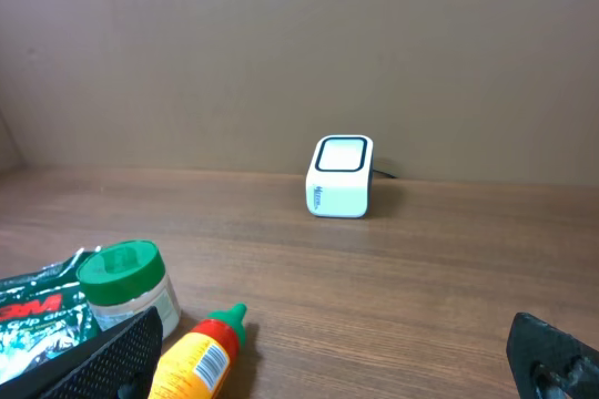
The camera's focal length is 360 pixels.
Would sliding the packet @ (39, 319) leftward in the image start closing the horizontal gap to the ribbed green nozzle?
Answer:
no
Which side border of the image, left or right, has less space between it and the green ribbed cap @ (120, 273)?
Answer:
left
Starting your eye at the green ribbed cap @ (120, 273) in the image and moving it to the ribbed green nozzle, does your gaze move left or right?
Answer:
right
If I nudge the packet @ (39, 319) horizontally to decrease its separation from the gripper, does it move left or right?
Answer:
right
